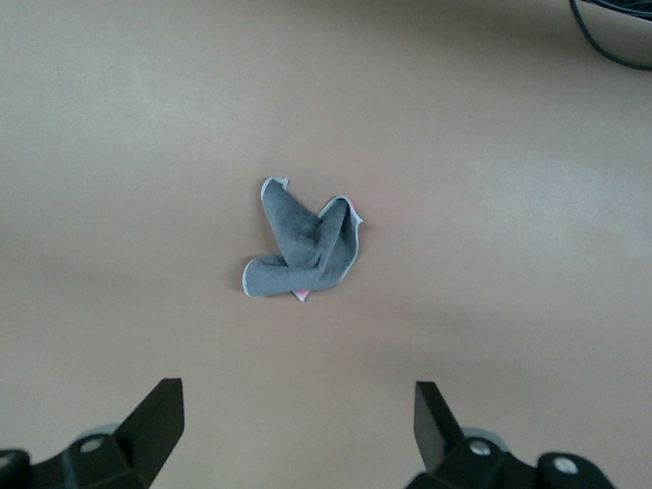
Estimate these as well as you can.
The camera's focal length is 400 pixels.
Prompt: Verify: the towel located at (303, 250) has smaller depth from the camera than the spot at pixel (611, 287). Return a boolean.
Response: True

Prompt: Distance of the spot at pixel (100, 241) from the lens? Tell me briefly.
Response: About 56.4 centimetres.

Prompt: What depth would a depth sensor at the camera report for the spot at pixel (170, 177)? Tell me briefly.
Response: 55.5 centimetres, roughly.

